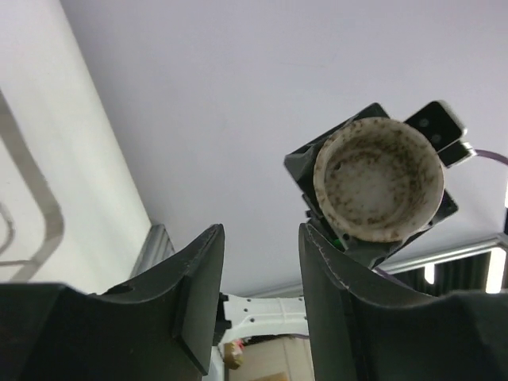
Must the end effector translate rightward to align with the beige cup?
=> Yes
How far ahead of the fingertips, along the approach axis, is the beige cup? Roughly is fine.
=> Approximately 54 mm.
